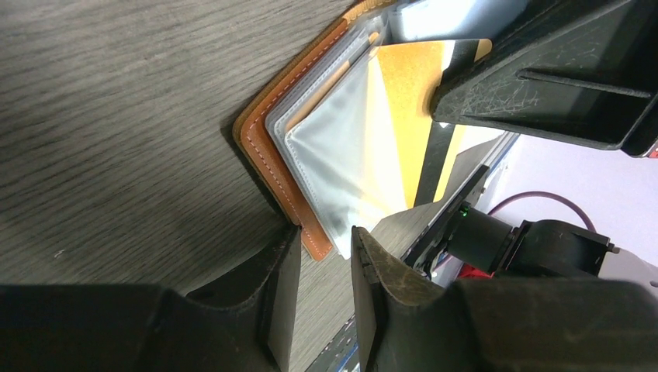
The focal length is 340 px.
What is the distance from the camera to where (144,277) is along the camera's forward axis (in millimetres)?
99

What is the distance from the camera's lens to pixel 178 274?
109 millimetres

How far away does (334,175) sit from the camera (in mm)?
134

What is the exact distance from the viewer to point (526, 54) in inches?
4.99

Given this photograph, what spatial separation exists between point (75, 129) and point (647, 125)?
189 mm

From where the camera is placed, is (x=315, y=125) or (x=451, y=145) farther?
(x=451, y=145)

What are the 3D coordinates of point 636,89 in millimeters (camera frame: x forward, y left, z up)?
(126, -117, 38)

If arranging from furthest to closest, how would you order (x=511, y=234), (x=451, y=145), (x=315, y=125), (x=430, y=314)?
(x=511, y=234) → (x=451, y=145) → (x=315, y=125) → (x=430, y=314)

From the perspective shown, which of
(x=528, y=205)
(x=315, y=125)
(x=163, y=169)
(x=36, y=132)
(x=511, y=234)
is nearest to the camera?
(x=36, y=132)

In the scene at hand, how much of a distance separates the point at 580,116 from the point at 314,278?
0.151 metres

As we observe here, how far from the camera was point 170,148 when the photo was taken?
87mm

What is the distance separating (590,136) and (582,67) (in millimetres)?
30

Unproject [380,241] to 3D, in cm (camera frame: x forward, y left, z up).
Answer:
(25.2, -3.9, -4.0)

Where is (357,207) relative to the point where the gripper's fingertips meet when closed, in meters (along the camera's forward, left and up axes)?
(0.008, -0.016, 0.009)

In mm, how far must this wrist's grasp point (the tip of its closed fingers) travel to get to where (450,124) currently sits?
76

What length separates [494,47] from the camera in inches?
5.30

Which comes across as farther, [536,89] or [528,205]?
[528,205]

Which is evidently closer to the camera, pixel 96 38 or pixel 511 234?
pixel 96 38

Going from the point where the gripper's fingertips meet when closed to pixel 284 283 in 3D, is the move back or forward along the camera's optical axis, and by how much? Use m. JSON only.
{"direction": "back", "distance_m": 0.051}

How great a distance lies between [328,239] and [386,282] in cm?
8.4

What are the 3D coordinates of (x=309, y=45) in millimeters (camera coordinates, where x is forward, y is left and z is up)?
(110, 6, 47)

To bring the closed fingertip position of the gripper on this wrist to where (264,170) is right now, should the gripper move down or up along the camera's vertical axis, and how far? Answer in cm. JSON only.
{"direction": "up", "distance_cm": 2.4}

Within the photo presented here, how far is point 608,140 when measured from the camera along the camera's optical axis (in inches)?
5.44

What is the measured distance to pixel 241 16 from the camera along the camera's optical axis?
0.087m

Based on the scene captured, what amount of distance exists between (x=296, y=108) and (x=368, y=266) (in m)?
0.052

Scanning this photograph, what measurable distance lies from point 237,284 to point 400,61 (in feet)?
0.318

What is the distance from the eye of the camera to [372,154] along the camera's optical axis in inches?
5.72
